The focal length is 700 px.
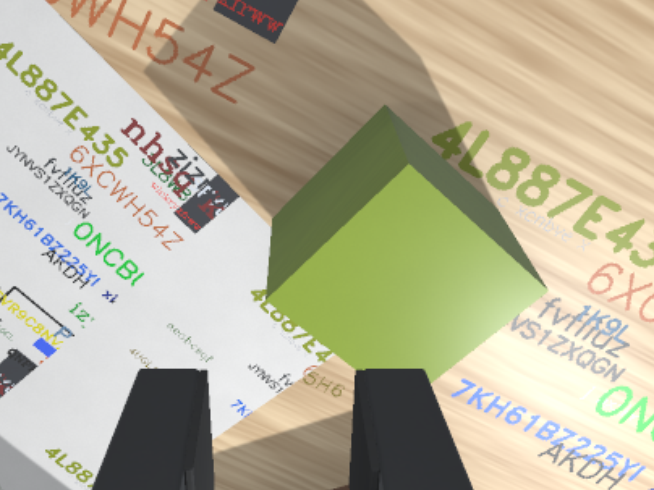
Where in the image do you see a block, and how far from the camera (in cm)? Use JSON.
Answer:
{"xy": [397, 256], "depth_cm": 19.9}

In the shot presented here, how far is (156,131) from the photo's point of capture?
23.8 centimetres

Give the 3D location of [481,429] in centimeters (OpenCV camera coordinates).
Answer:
(6.5, 7.8, 30.4)

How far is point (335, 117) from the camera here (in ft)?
0.783

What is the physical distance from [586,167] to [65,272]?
0.195 metres

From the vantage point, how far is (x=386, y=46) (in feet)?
0.750

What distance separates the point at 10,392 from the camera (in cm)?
28.7

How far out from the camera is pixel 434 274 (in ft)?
0.662

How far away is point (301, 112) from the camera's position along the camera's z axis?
0.237m

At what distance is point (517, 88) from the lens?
23.7 centimetres

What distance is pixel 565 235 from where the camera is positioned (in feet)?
0.861

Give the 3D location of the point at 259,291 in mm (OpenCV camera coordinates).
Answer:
(-26, 18, 269)
